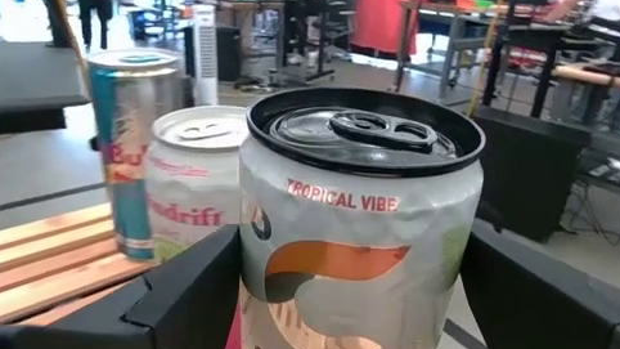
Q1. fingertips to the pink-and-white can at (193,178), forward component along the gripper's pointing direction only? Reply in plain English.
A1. For the fingertips to be even with the pink-and-white can at (193,178), the arm must advance 6.2 centimetres.

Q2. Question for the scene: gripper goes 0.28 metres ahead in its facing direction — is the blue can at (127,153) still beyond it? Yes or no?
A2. No.

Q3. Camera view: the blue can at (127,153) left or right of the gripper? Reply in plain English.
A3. To reach the blue can at (127,153), the hand has to go left.

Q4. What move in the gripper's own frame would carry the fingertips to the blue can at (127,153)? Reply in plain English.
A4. The TCP reaches the blue can at (127,153) after a tool-frame translation of 12.5 centimetres to the left, 2.6 centimetres down and 14.4 centimetres forward.

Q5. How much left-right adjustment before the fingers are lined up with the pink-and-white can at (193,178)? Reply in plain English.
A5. With respect to the gripper tips, the lateral displacement of the pink-and-white can at (193,178) is 6.0 centimetres to the left.

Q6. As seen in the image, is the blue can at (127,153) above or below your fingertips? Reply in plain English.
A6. In the image, the blue can at (127,153) is above the fingertips.

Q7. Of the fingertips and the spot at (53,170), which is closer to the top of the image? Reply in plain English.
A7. The spot at (53,170) is closer to the top edge than the fingertips.

